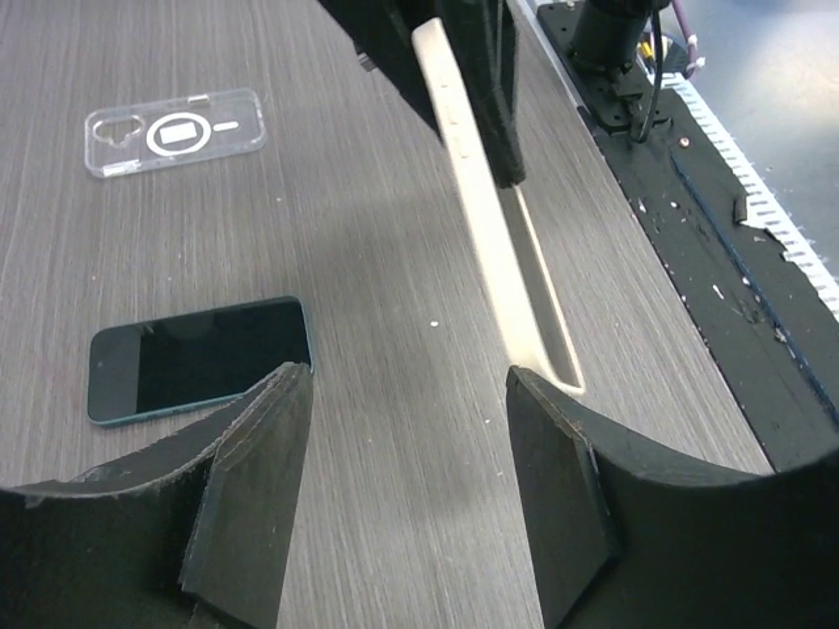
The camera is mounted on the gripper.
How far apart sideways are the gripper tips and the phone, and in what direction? left by 17.2 cm
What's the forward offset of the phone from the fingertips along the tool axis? 11.5 cm
